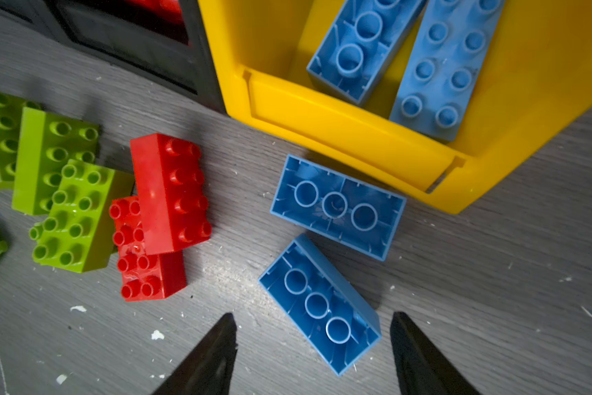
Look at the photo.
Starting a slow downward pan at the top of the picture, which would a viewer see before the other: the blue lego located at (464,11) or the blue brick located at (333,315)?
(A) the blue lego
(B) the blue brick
A
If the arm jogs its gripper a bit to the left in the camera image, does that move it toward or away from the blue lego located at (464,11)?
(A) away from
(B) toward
A
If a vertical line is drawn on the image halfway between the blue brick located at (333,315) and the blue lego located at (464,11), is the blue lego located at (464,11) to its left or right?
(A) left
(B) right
B
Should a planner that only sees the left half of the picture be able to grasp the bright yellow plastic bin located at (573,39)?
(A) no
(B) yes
A
